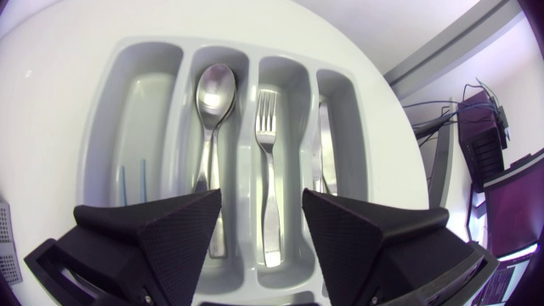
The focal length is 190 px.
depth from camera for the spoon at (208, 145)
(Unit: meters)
About 0.192 m
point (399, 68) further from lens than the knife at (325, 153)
Yes
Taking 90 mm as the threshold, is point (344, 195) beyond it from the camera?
Yes
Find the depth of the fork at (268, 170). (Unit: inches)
About 8.1 in
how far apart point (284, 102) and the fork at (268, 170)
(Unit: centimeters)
About 8.5 cm
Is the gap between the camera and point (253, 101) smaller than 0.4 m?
Yes
